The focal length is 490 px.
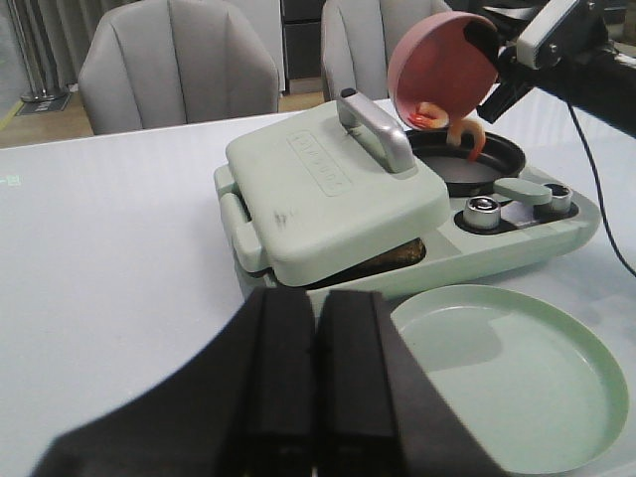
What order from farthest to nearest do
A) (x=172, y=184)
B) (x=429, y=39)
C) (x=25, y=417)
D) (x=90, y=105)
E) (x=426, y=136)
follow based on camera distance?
(x=90, y=105), (x=172, y=184), (x=426, y=136), (x=429, y=39), (x=25, y=417)

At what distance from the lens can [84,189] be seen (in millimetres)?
698

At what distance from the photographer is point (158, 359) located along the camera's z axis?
0.424m

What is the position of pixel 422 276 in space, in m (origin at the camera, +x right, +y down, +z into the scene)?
(0.093, 0.054, 0.436)

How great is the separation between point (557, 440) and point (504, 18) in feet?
1.269

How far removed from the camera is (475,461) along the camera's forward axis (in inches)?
2.49

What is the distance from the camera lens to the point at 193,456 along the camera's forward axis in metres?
0.060

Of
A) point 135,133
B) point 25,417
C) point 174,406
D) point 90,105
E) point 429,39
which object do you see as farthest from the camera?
point 90,105

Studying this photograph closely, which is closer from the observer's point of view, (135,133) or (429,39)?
(429,39)

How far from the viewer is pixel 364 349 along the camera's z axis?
0.293 feet

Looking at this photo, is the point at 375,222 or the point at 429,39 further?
the point at 429,39

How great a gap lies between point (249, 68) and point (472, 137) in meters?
0.789

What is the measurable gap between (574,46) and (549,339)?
249 mm

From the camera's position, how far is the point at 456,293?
0.452 metres

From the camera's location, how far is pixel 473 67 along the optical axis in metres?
0.539

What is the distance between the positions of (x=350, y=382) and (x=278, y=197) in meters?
0.376

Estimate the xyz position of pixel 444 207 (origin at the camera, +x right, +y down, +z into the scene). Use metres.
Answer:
(0.105, -0.008, 0.407)

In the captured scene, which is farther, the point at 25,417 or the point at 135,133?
the point at 135,133

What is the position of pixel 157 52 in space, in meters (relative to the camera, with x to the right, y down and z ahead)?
(-0.417, -0.424, 1.268)

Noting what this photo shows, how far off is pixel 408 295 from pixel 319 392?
375 millimetres

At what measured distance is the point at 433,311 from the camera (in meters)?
0.447

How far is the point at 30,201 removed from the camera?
0.674 m

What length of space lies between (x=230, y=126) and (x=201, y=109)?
0.484 m
